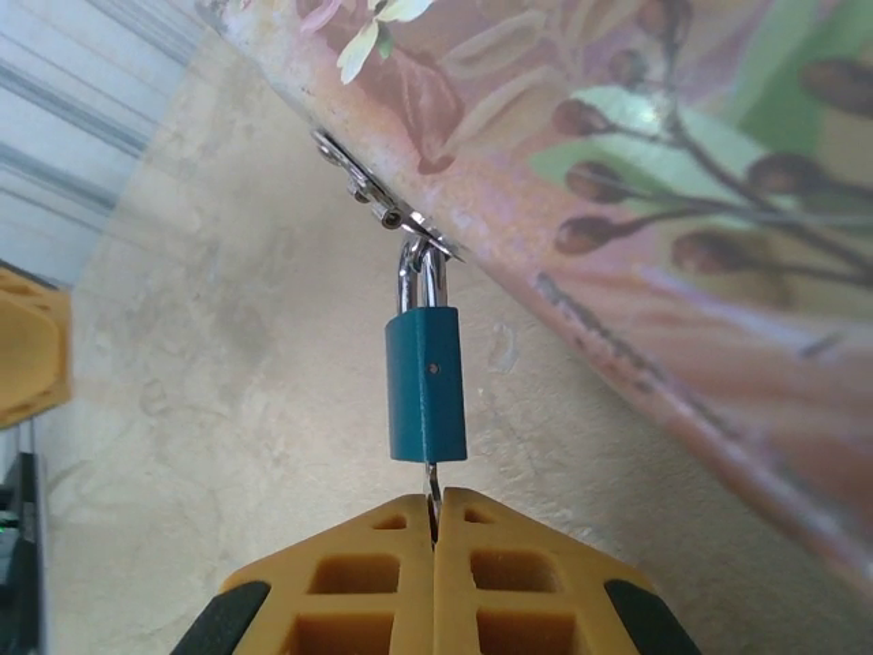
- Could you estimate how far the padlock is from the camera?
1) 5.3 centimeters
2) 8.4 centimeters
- 2
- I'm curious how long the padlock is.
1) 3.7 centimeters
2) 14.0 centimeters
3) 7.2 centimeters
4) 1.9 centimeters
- 1
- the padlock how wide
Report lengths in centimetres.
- 1.2 centimeters
